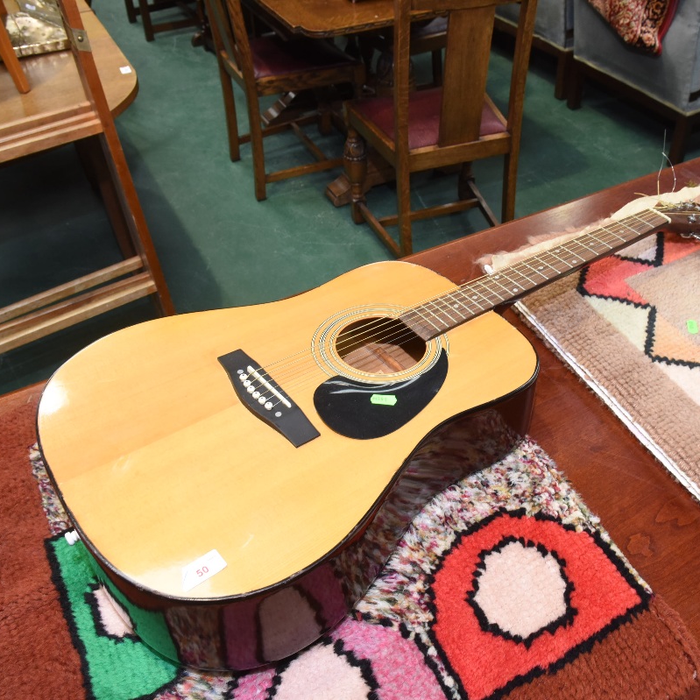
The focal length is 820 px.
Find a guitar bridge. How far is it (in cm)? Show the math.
Location: (266, 398)
Opposite edges: (224, 355), (309, 441)
Size in pixels = √((309 - 224)² + (441 - 355)²) = 121 px
True size ≈ 14.9 cm
Depth = focal length × true size / size in pixels = 820 × 14.9 / 121 = 101.0 cm
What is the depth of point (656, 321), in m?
1.265
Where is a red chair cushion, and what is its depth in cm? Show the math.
Location: (420, 117)
Opposite edges: (352, 105), (505, 124)
Size in pixels = √((505 - 352)² + (124 - 105)²) = 154 px
True size ≈ 39.4 cm
Depth = focal length × true size / size in pixels = 820 × 39.4 / 154 = 209.8 cm
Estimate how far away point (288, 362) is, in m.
1.067
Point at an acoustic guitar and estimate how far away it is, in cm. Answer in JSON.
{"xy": [295, 441], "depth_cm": 96.9}
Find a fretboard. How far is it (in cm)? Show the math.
Location: (528, 275)
Opposite edges: (407, 325), (668, 217)
Size in pixels = √((668 - 407)² + (325 - 217)²) = 282 px
True size ≈ 42.0 cm
Depth = focal length × true size / size in pixels = 820 × 42.0 / 282 = 122.1 cm
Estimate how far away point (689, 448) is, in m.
1.095
